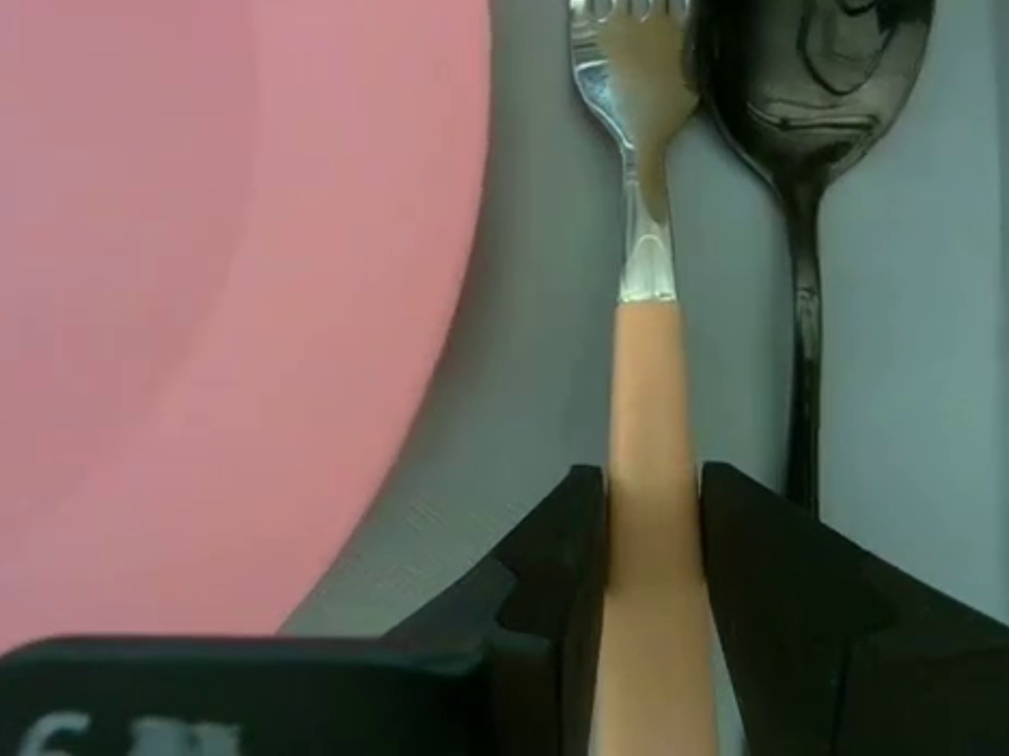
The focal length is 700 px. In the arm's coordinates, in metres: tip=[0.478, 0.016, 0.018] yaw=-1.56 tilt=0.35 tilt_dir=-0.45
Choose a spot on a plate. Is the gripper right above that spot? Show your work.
Plate: pixel (186, 151)
Going straight down, the gripper lands at: (642, 497)
Gap right in the image ≈ -0.071 m
Gap up in the image ≈ 0.055 m
Image right, in the arm's axes = (cos(yaw), sin(yaw)) = (cos(-1.56), sin(-1.56)) = (0.011, -1.000)
Image up, in the arm's axes = (-sin(yaw), cos(yaw)) = (1.000, 0.011)
Move = gap right × image right + gap up × image up = -0.071 × (0.011, -1.000) + 0.055 × (1.000, 0.011) = (0.054, 0.072) m
Goal = tip + move = (0.478, 0.016) + (0.054, 0.072) = (0.532, 0.088) m
Distance to move = √(0.054² + 0.072²) = 0.090 m
Lined up (within 0.02 m)? 0.090 ≥ 0.02, so no
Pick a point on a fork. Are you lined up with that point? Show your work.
Fork: pixel (654, 692)
Going straight down, the gripper lands at: (642, 497)
Gap right in the image ≈ -0.002 m
Gap up in the image ≈ -0.024 m
Image right, in the arm's axes = (cos(yaw), sin(yaw)) = (cos(-1.56), sin(-1.56)) = (0.011, -1.000)
Image up, in the arm's axes = (-sin(yaw), cos(yaw)) = (1.000, 0.011)
Move = gap right × image right + gap up × image up = -0.002 × (0.011, -1.000) + (-0.024) × (1.000, 0.011) = (-0.024, 0.002) m
Goal = tip + move = (0.478, 0.016) + (-0.024, 0.002) = (0.454, 0.018) m
Distance to move = √((-0.024)² + 0.002²) = 0.024 m
Lined up (within 0.02 m)? 0.024 ≥ 0.02, so no
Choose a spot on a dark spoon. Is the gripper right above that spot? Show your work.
Dark spoon: pixel (809, 46)
Going straight down, the gripper lands at: (642, 497)
Gap right in the image ≈ 0.029 m
Gap up in the image ≈ 0.072 m
Image right, in the arm's axes = (cos(yaw), sin(yaw)) = (cos(-1.56), sin(-1.56)) = (0.011, -1.000)
Image up, in the arm's axes = (-sin(yaw), cos(yaw)) = (1.000, 0.011)
Move = gap right × image right + gap up × image up = 0.029 × (0.011, -1.000) + 0.072 × (1.000, 0.011) = (0.072, -0.028) m
Goal = tip + move = (0.478, 0.016) + (0.072, -0.028) = (0.550, -0.012) m
Distance to move = √(0.072² + (-0.028)²) = 0.077 m
Lined up (within 0.02 m)? 0.077 ≥ 0.02, so no
